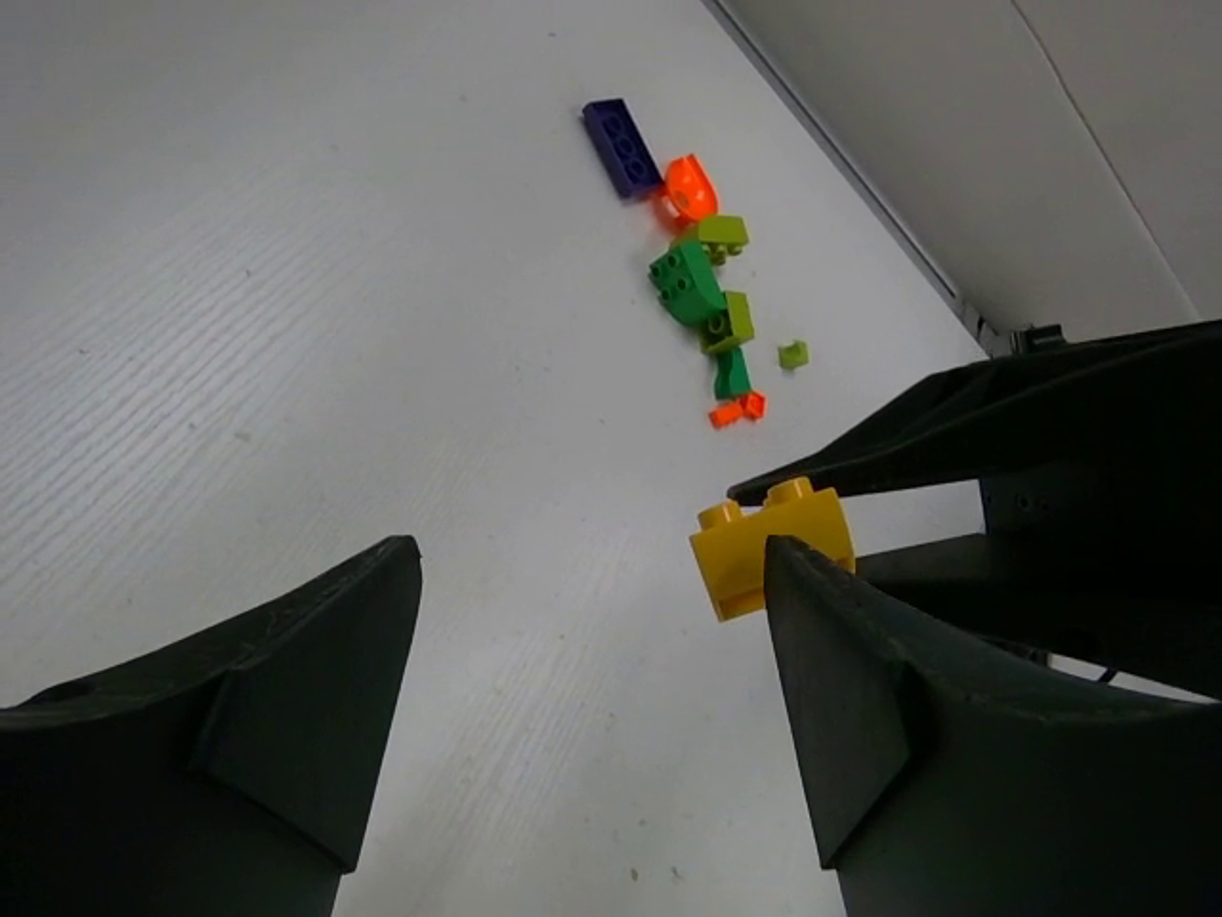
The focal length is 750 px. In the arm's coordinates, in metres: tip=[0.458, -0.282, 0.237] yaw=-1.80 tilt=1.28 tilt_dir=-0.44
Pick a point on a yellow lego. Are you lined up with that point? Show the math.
Yellow lego: pixel (728, 545)
Spot straight below the gripper: (323, 643)
Gap right in the picture: about 0.026 m
Gap up in the picture: about 0.002 m
Picture right, in the arm's axes = (cos(yaw), sin(yaw)) = (cos(-1.80), sin(-1.80)) = (-0.227, -0.974)
Picture up, in the arm's axes = (-sin(yaw), cos(yaw)) = (0.974, -0.227)
Move = gap right * picture right + gap up * picture up = 0.026 * (-0.227, -0.974) + 0.002 * (0.974, -0.227) = (-0.004, -0.026) m
Goal = tip + move = (0.458, -0.282) + (-0.004, -0.026) = (0.454, -0.308) m
Distance to move = sqrt((-0.004)^2 + (-0.026)^2) = 0.026 m
Lined up (within 0.02 m)? 0.026 >= 0.02, so no
